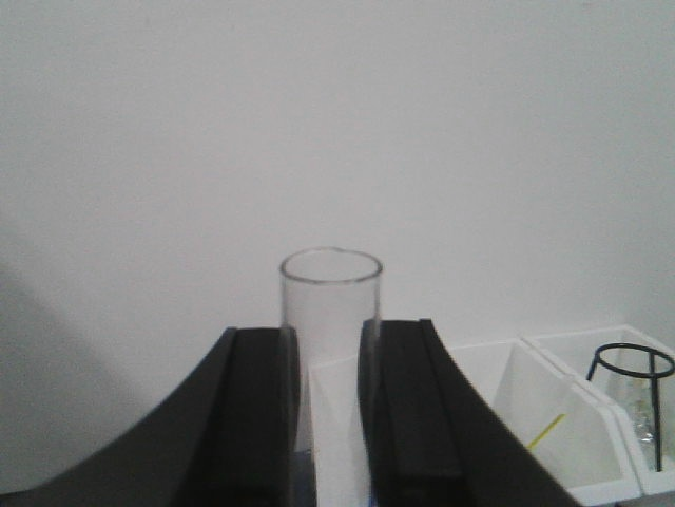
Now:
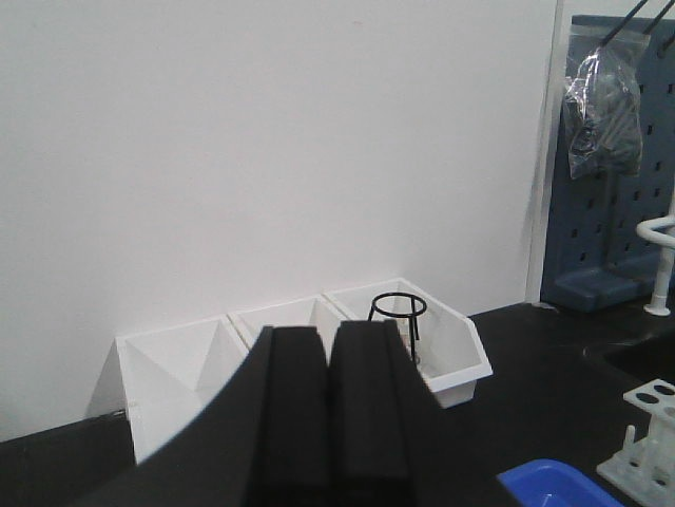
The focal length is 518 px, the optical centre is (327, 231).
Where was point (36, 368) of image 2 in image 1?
hidden
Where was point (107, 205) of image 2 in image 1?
[288, 221]
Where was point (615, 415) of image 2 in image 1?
out of view
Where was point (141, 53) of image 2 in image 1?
[332, 57]
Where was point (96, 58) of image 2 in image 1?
[286, 64]
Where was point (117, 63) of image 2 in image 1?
[307, 69]
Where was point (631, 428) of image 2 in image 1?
out of view
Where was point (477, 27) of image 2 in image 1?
out of view
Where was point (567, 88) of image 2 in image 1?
out of view
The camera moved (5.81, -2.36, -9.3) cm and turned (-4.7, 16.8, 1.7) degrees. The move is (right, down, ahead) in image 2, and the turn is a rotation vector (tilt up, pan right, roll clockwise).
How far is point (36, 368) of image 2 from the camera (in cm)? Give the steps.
Same point in image 1: hidden, so can't triangulate
Estimated depth ≈ 68.3 cm
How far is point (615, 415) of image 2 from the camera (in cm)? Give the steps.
Same point in image 1: out of view, so can't triangulate
Estimated depth ≈ 72.3 cm
